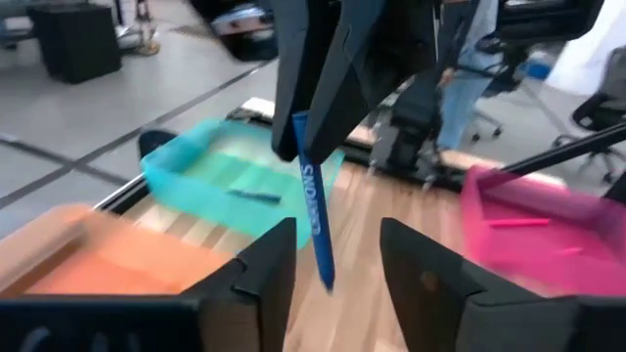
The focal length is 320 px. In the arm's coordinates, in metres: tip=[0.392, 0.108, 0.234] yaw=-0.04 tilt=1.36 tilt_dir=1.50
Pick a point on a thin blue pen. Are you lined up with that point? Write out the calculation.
Thin blue pen: at (298, 117)
Going straight down, the gripper lands: below the picture
Gap right in the picture ≈ -0.020 m
Gap up in the picture ≈ 0.034 m
Picture right, in the arm's axes = (cos(yaw), sin(yaw)) = (cos(-0.04), sin(-0.04)) = (0.999, -0.040)
Picture up, in the arm's axes = (-sin(yaw), cos(yaw)) = (0.040, 0.999)
Move = gap right · picture right + gap up · picture up = -0.020 · (0.999, -0.040) + 0.034 · (0.040, 0.999) = (-0.019, 0.035) m
Target = tip + move = (0.392, 0.108) + (-0.019, 0.035) = (0.373, 0.143) m
Distance to move = √((-0.019)² + 0.035²) = 0.040 m
Lined up (within 0.02 m)? 0.040 ≥ 0.02, so no
